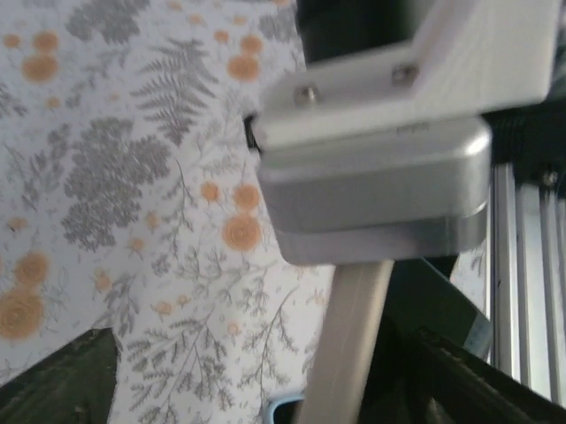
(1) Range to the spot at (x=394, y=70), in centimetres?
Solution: Looks like 7.6 cm.
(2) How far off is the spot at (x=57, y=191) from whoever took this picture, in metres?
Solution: Roughly 0.369 m.
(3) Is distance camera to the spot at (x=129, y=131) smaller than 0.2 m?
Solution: no
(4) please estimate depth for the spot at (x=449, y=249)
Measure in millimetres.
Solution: I'd say 75 mm.
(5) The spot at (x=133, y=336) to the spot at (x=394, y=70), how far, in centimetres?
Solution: That's roughly 33.3 cm.
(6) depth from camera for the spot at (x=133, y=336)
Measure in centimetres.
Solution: Somewhere near 33.5 cm.
